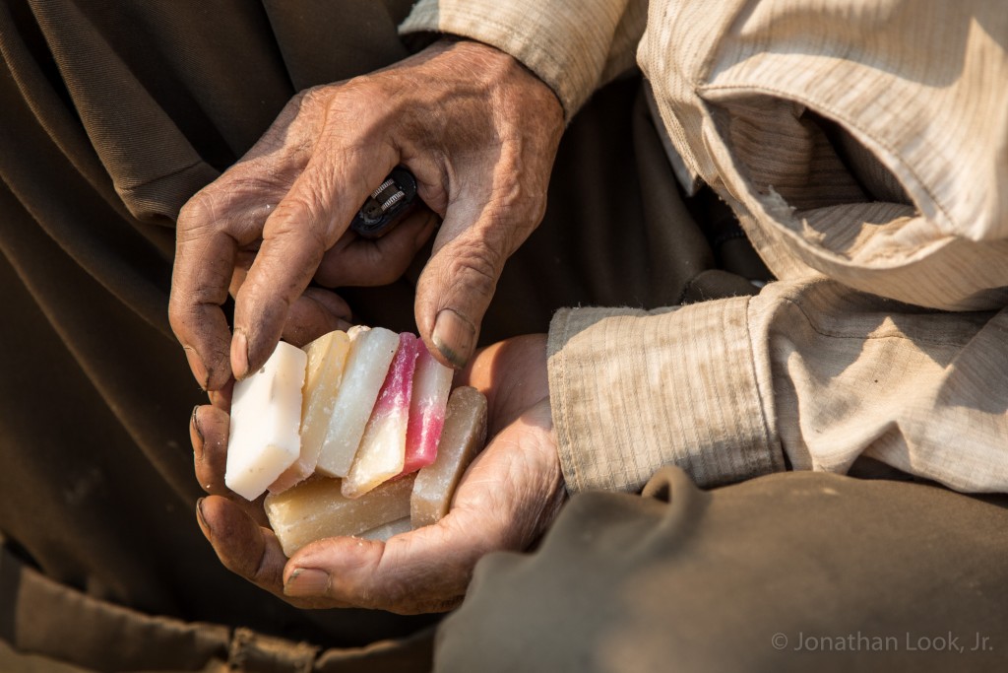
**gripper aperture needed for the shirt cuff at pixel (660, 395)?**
Around 7.2 cm

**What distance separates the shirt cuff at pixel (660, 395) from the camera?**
Around 40.7 cm

